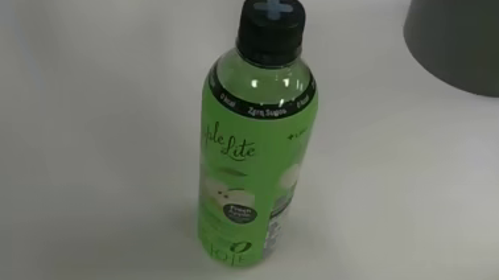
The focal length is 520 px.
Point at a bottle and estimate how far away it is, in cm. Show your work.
Position in the image: (258, 114)
Opposite edges: (202, 126), (310, 130)
Size in the image = √((310 − 202)² + (130 − 126)²) = 108 px
True size ≈ 5.7 cm
Distance from the camera = focal length × true size ÷ size in the image = 520 × 5.7 ÷ 108 = 27.4 cm
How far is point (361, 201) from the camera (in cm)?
43.2
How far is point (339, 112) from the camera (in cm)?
48.8
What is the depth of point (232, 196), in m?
0.31
